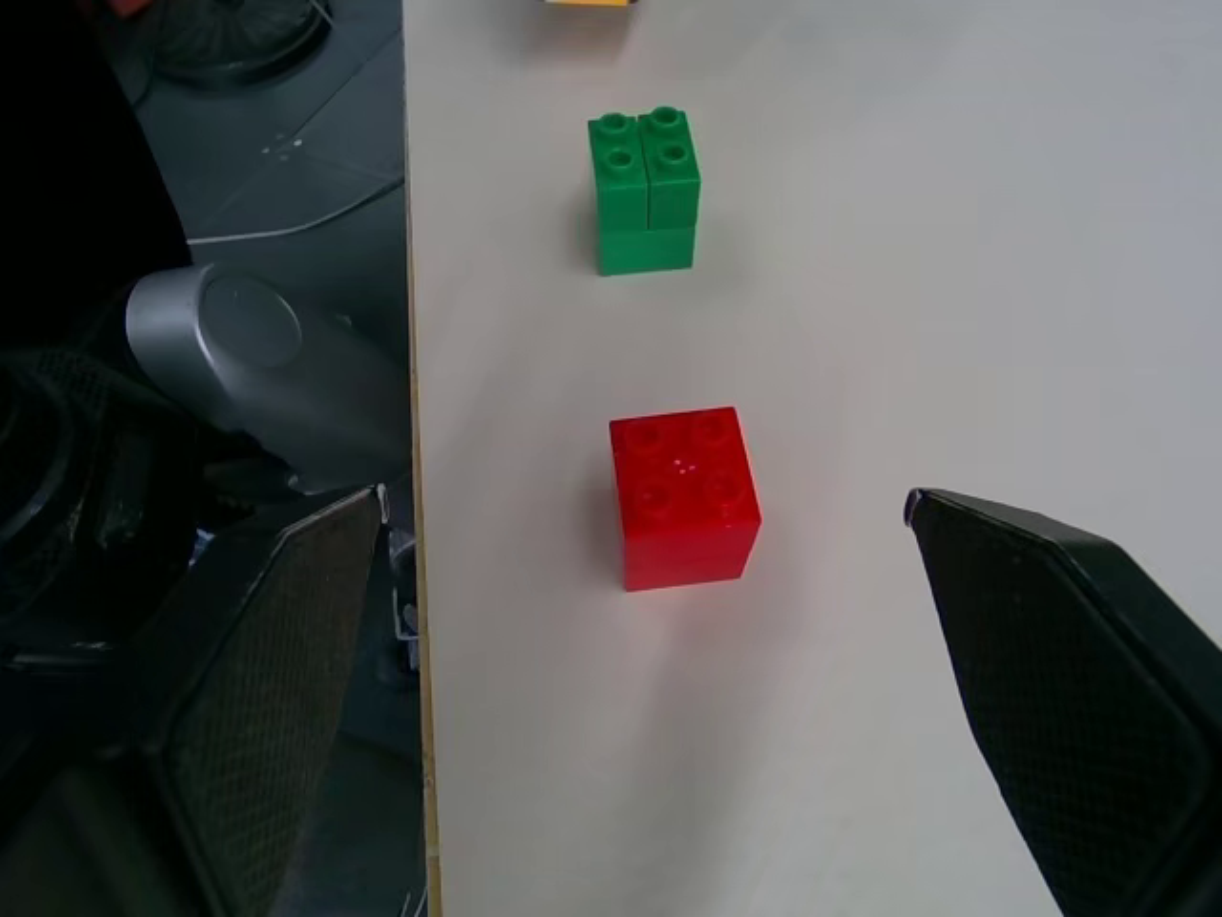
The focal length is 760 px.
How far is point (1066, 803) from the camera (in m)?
0.07
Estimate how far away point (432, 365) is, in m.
0.23
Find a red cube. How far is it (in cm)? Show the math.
Pixel: (690, 507)
Opposite edges: (619, 506), (754, 490)
Apparent span = sqrt((754 - 619)**2 + (506 - 490)**2) = 136 px
Real span ~ 3.0 cm
Distance from the camera = focal length * real span / apparent span = 760 * 3.0 / 136 = 16.8 cm
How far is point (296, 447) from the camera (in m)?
0.41
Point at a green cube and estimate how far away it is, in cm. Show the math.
Pixel: (621, 182)
Opposite edges: (613, 113), (626, 230)
Apparent span = sqrt((626 - 613)**2 + (230 - 113)**2) = 118 px
Real span ~ 3.5 cm
Distance from the camera = focal length * real span / apparent span = 760 * 3.5 / 118 = 22.5 cm
